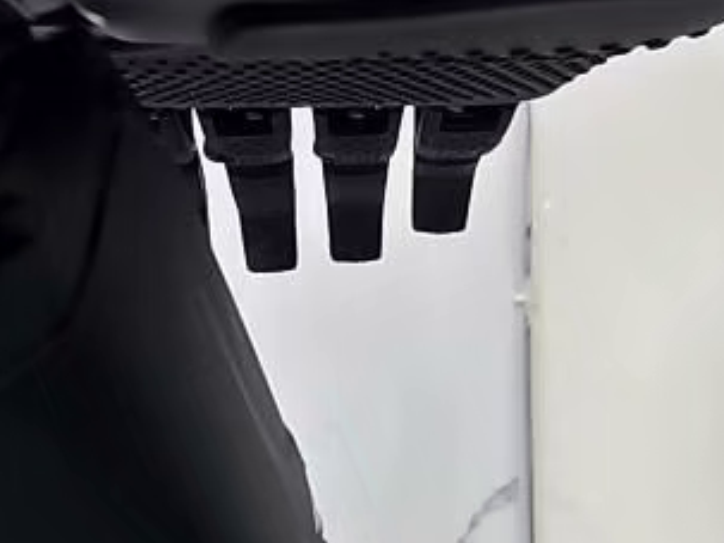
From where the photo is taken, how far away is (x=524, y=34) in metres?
0.066

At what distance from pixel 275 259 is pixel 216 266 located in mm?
98

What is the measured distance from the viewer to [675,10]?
0.212 ft

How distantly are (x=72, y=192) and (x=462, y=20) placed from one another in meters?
0.036

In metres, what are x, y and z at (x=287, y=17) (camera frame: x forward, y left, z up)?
(0.059, 0.006, 0.022)

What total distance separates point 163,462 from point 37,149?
0.092 feet

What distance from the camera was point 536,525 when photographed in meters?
0.468

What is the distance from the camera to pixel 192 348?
66 millimetres

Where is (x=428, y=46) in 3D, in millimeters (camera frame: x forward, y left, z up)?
(68, -7, 22)

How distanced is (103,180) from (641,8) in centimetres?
4.9

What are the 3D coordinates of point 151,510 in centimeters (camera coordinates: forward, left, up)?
(6.3, 1.8, -2.0)

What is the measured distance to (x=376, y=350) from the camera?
0.538 meters

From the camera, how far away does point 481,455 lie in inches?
20.00

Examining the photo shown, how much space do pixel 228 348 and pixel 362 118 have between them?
0.075 meters

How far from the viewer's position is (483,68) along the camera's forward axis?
0.257 ft

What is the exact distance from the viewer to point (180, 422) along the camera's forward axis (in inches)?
2.54

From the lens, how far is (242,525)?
7.2 centimetres
